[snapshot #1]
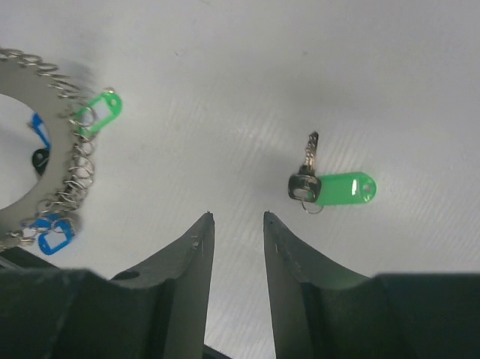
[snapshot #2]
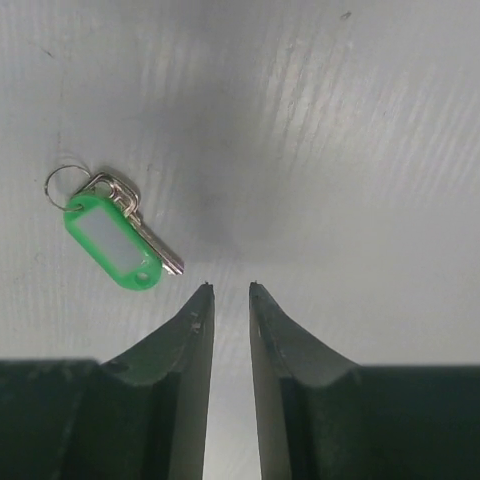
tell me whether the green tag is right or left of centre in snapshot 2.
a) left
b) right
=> a
